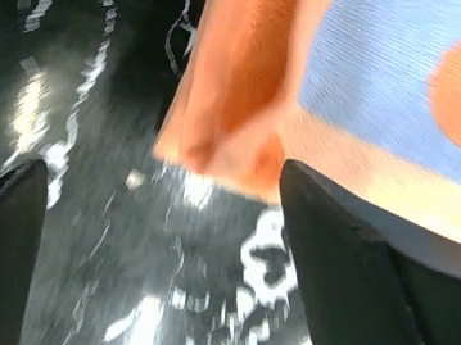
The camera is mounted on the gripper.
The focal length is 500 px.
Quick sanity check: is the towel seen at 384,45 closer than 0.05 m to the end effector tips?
no
